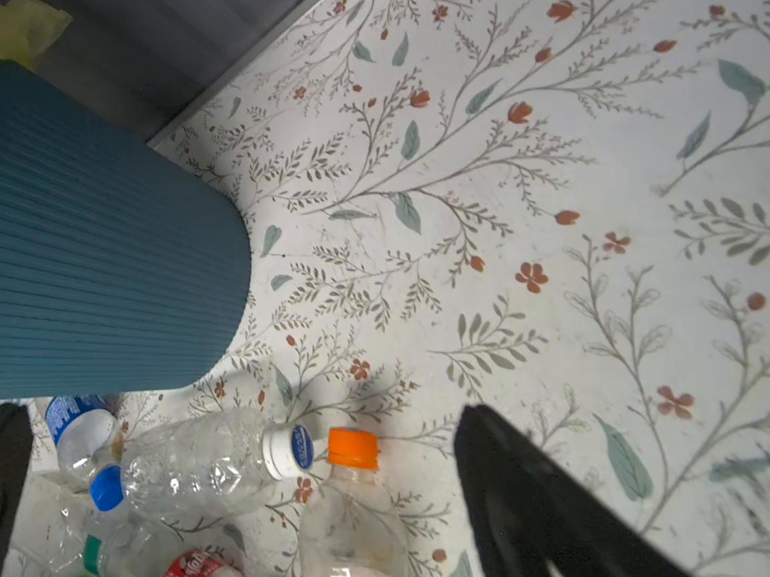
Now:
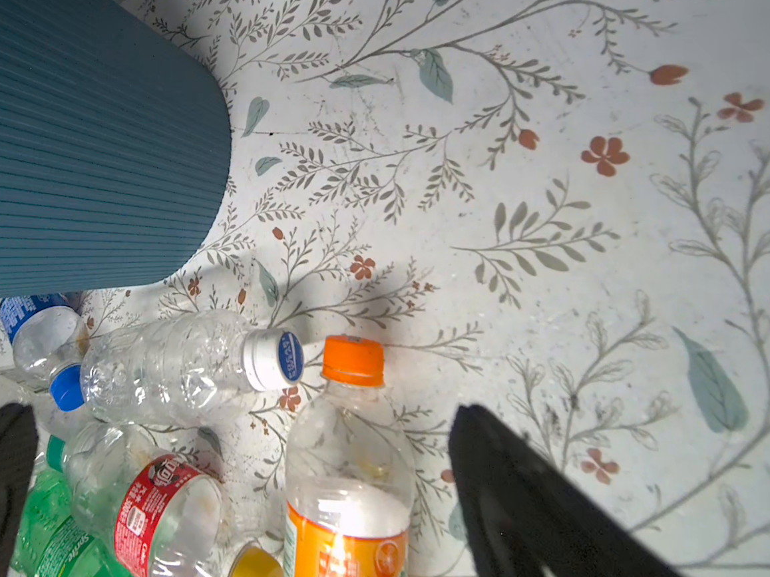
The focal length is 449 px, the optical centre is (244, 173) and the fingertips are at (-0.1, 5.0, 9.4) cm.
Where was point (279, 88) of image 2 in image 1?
[289, 218]
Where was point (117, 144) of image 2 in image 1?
[163, 267]
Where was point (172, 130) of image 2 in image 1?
[202, 253]
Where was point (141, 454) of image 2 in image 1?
[170, 554]
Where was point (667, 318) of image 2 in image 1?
[588, 406]
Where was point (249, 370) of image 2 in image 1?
[268, 460]
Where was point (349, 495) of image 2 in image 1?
[353, 573]
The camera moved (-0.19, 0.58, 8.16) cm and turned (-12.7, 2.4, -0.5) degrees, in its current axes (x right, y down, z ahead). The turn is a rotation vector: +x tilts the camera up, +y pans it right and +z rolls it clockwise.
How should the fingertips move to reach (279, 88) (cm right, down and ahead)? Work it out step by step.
Match in image 1: (289, 218)
Lens distortion: small, but non-square pixels can throw off triangulation
Estimated depth ~ 32.9 cm
Right of the camera ~ 2.6 cm
Down from the camera ~ -5.9 cm
Offset = (right, down, depth) - fingertips = (2.6, -5.9, 32.9) - (-0.1, 5.0, 9.4) = (2.7, -10.9, 23.5) cm
Between the fingers? no
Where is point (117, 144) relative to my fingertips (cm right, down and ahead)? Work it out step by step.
Match in image 1: (163, 267)
Lens distortion: small
Without the rotation = (163, 267) rotated by (12.7, -2.4, 0.5) degrees = (145, 166)
Disparity in x = 145 - 117 = 28 px
Pixels from centre = 145 - 244 = -99 px
Depth = (focal length * move right - pixels from centre * move ahead) / disparity = (449 * (-0.19) - (-99) * 8.16) / 28 = (-85.31 - (-807.84)) / 28 = 722.53 / 28 = 25.8 cm
Right of the camera = (x - centre x) * depth / focal length = (117 - 244) * 25.8 / 449 = -7.3 cm
Down from the camera = (y - centre y) * depth / focal length = (144 - 173) * 25.8 / 449 = -1.7 cm
Offset = (right, down, depth) - fingertips = (-7.3, -1.7, 25.8) - (-0.1, 5.0, 9.4) = (-7.2, -6.7, 16.4) cm
Between the fingers? no
